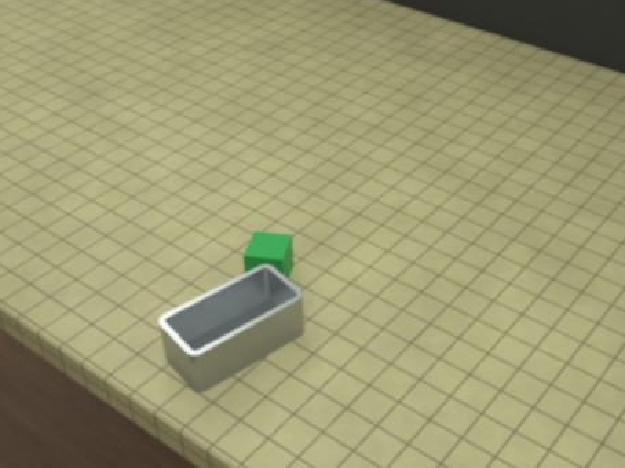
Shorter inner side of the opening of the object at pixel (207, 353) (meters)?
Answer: about 0.043 m
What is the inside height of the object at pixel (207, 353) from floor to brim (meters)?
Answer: about 0.034 m
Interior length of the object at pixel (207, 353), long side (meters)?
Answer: about 0.090 m
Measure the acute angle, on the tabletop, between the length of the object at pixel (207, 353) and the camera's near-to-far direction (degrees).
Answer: about 54°
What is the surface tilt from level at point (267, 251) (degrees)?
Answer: about 2°
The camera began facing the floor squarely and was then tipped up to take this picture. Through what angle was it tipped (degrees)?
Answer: about 52°
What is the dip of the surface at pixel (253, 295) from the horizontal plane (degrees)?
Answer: about 90°
